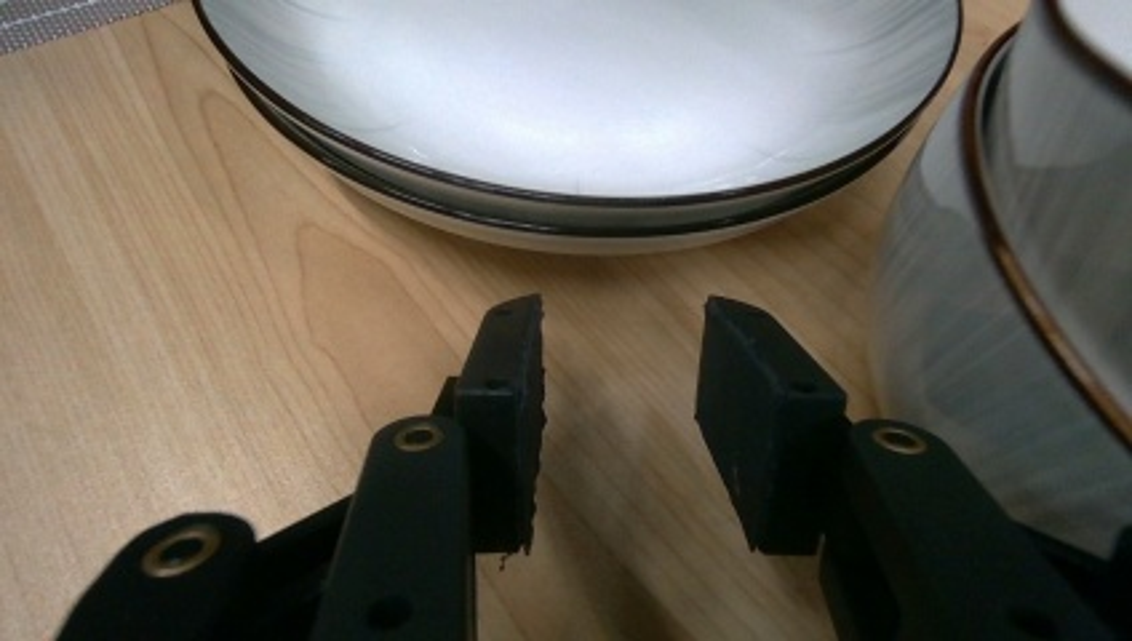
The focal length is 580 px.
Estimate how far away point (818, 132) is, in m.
0.132
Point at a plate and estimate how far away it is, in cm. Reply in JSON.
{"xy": [588, 92], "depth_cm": 15.7}
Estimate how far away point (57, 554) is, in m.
0.100
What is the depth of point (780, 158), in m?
0.129
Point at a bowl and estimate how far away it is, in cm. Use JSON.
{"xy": [1023, 268], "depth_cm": 6.1}
